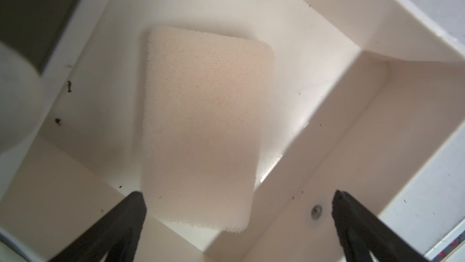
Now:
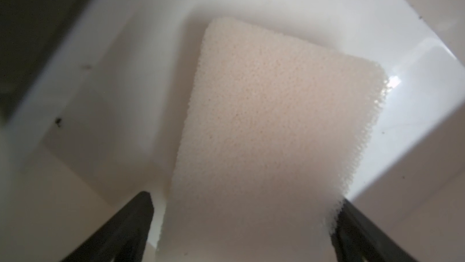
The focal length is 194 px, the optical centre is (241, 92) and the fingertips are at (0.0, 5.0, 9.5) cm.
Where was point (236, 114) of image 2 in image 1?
[178, 90]
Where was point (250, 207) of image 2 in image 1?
[199, 154]
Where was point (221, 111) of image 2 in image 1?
[168, 90]
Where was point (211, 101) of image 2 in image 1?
[160, 84]
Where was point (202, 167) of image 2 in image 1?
[161, 131]
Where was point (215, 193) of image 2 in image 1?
[173, 148]
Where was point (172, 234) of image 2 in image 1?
[148, 185]
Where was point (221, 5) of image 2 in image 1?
[167, 17]
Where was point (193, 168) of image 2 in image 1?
[155, 133]
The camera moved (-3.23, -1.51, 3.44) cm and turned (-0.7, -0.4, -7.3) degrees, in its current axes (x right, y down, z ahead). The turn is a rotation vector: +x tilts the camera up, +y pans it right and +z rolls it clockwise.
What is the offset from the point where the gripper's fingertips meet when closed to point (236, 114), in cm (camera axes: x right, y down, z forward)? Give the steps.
Same point in image 1: (178, 90)
Lens distortion: small
With the camera's turn undone = (178, 90) rotated by (0.7, 0.4, 7.3) degrees = (180, 80)
Disparity in x = 180 - 236 = -56 px
Pixels from centre = 180 - 241 = -61 px
Depth = (focal length * move right - pixels from centre * move ahead) / disparity = (194 * (-3.23) - (-61) * 3.44) / (-56) = (-626.62 - (-209.84)) / (-56) = -416.78 / (-56) = 7.4 cm
Right of the camera = (x - centre x) * depth / focal length = (236 - 241) * 7.4 / 194 = -0.2 cm
Down from the camera = (y - centre y) * depth / focal length = (114 - 92) * 7.4 / 194 = 0.8 cm
From the fingertips = (right, down, depth) - fingertips = (-0.2, 0.8, 7.4) - (0.0, 5.0, 9.5) = (-0.2, -4.2, -2.1) cm
Between the fingers? no
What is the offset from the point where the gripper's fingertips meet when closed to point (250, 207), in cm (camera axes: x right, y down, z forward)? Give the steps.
Same point in image 1: (199, 154)
Lens distortion: small
With the camera's turn undone = (199, 154) rotated by (0.7, 0.4, 7.3) degrees = (193, 146)
Disparity in y = 146 - 207 = -61 px
Pixels from centre = 146 - 92 = 54 px
Depth = (focal length * move down - pixels from centre * move ahead) / disparity = (194 * (-1.51) - 54 * 3.44) / (-61) = (-292.94 - 185.76) / (-61) = -478.7 / (-61) = 7.8 cm
Right of the camera ≈ 0.4 cm
Down from the camera ≈ 4.3 cm
From the fingertips = (right, down, depth) - fingertips = (0.4, 4.3, 7.8) - (0.0, 5.0, 9.5) = (0.4, -0.7, -1.7) cm
Between the fingers? maybe
